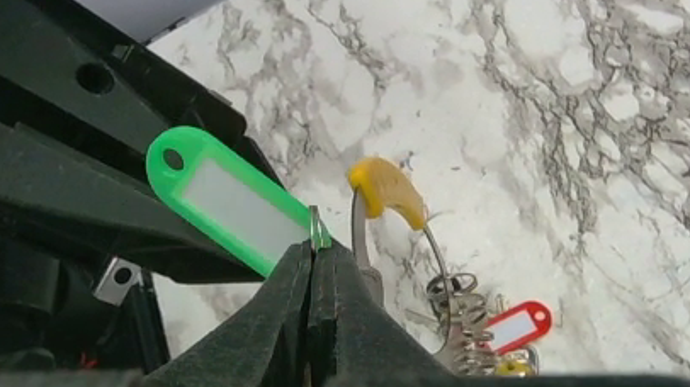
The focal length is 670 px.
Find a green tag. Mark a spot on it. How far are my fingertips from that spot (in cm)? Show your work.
Where the fingertips would meet: at (317, 256), depth ~ 14.9 cm
Green tag: at (203, 180), depth ~ 15.7 cm
Ahead = object depth - fingertip depth = 15.7 - 14.9 = 0.8 cm
Right of the fingertips ~ -2.7 cm
Down from the fingertips ~ -1.7 cm
Total distance = sqrt(ahead**2 + right**2 + down**2) = sqrt(0.8**2 + (-2.7)**2 + (-1.7)**2) = 3.3 cm
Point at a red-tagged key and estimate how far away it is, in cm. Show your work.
Pixel: (520, 325)
Edge pixels: (491, 339), (550, 312)
Apparent span = sqrt((550 - 491)**2 + (339 - 312)**2) = 65 px
Real span ~ 3.9 cm
Depth = focal length * real span / apparent span = 670 * 3.9 / 65 = 40.2 cm
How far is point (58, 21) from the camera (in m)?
0.200
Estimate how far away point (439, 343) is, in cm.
41.6
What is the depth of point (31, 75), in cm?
16.8
